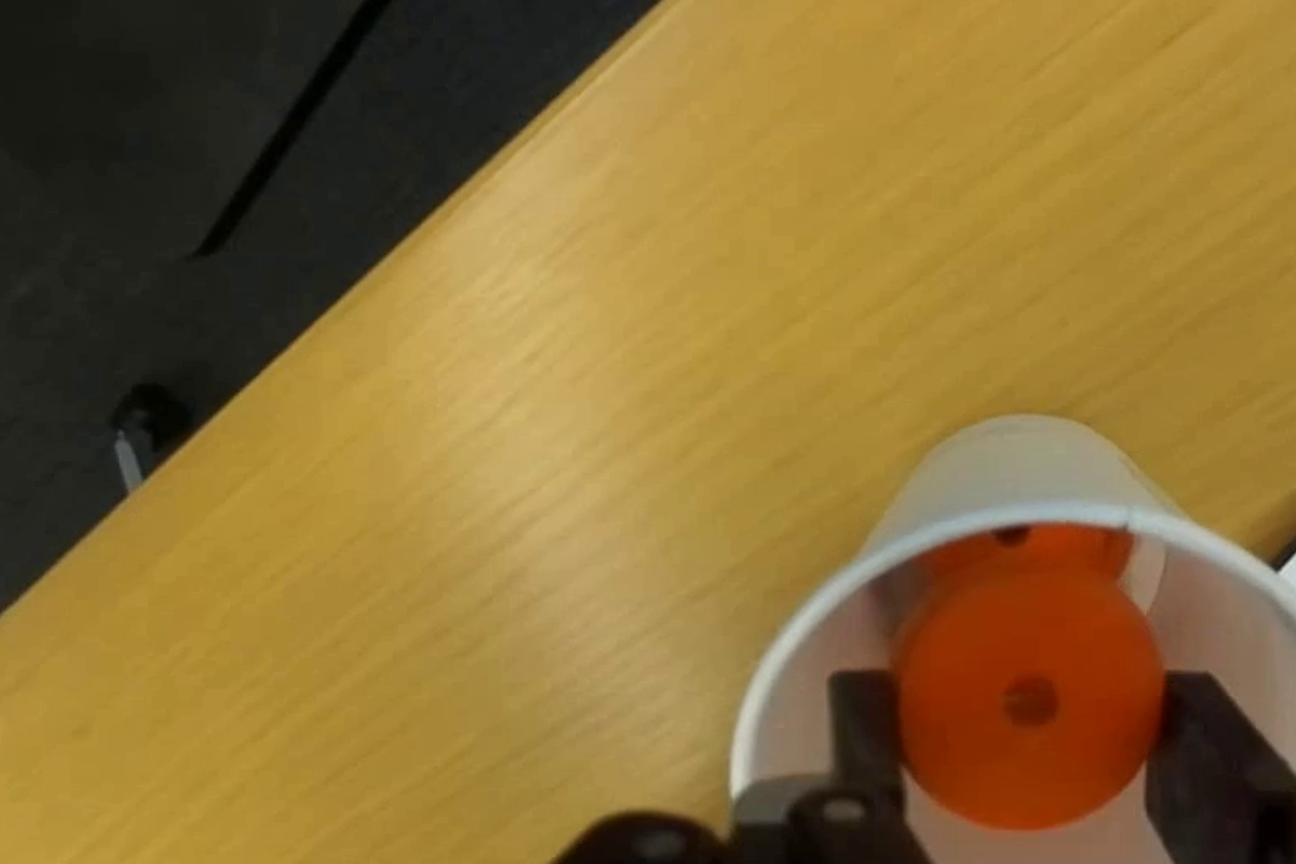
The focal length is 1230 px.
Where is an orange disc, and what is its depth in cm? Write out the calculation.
Position in the image: (1024, 656)
Opposite edges: (898, 697), (1160, 697)
Size in the image = 1160 − 898 = 262 px
Physical size ≈ 3.4 cm
Depth = focal length × physical size ÷ size in the image = 1230 × 3.4 ÷ 262 = 16.0 cm
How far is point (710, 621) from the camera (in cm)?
28.9
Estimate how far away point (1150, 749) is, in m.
0.166
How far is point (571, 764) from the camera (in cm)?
30.9
